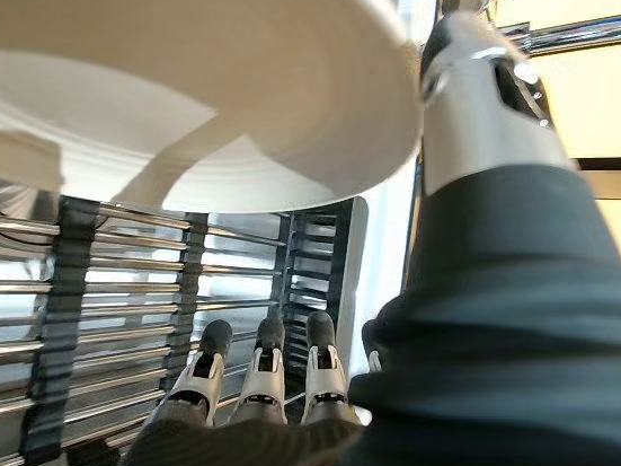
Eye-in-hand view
I want the one farther from the camera, the spot at pixel (50, 371) or the spot at pixel (219, 236).
Answer: The spot at pixel (219, 236).
Please report the distance between the lens and the spot at pixel (111, 412).
Answer: 20.6 cm.
What depth does the camera see the spot at pixel (9, 397) at?
Answer: 16.6 cm.
What's the straight distance from the spot at pixel (111, 412) over to the spot at pixel (219, 236)?
Answer: 13.6 cm.
What's the depth to the spot at pixel (305, 256)?
Answer: 34.0 cm.
In the actual world, the spot at pixel (50, 371) is how far from the spot at pixel (305, 256)?
Answer: 21.8 cm.
At what distance from the camera does the spot at pixel (322, 287) appear?
Answer: 33.5 cm.
